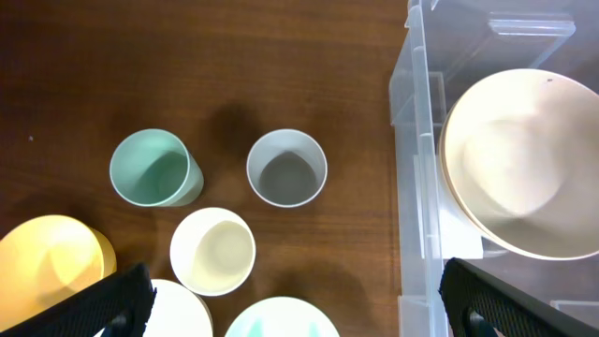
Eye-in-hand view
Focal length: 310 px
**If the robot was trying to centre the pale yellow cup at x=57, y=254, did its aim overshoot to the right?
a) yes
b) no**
a) yes

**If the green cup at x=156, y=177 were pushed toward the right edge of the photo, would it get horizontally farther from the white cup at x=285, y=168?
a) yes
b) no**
b) no

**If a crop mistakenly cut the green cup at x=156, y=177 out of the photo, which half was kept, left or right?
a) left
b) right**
b) right

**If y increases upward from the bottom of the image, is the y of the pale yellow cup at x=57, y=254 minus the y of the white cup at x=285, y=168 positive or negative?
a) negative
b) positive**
a) negative

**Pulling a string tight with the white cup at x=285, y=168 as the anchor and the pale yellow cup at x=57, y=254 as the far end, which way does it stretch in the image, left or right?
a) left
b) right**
a) left

